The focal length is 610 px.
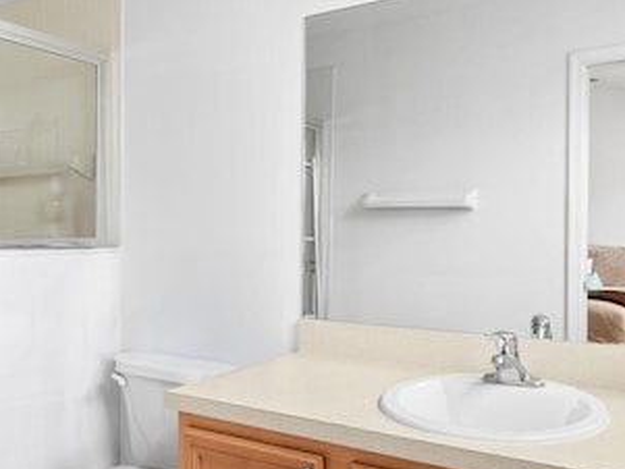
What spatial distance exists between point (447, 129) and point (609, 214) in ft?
1.62

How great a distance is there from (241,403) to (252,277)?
726 millimetres

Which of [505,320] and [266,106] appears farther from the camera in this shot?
[266,106]

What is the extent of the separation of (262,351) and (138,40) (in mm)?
1286

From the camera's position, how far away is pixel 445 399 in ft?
4.87

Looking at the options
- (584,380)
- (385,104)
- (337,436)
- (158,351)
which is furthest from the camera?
(158,351)

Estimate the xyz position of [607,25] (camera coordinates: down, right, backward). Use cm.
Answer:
(-52, 73, -146)

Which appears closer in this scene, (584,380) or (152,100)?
(584,380)

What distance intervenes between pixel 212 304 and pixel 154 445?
52cm

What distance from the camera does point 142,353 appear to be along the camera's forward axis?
2317mm

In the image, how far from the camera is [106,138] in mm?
2476

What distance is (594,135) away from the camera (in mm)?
1483

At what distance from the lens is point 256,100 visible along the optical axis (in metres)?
2.06

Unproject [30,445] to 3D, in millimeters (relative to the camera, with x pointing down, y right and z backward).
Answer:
(706, -935, -2120)

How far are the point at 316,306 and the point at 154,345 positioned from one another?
0.74 meters

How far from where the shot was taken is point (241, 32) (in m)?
2.10

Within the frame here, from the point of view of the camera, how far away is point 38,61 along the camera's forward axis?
2.34 m

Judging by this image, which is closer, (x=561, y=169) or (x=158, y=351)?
(x=561, y=169)

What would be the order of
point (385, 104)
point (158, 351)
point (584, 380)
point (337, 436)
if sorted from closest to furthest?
point (337, 436) < point (584, 380) < point (385, 104) < point (158, 351)

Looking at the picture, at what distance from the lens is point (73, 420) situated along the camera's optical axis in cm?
223

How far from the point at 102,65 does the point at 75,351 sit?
111 cm

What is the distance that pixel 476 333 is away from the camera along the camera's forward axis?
1.64 metres

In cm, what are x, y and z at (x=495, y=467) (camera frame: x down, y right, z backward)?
(41, 32, -104)
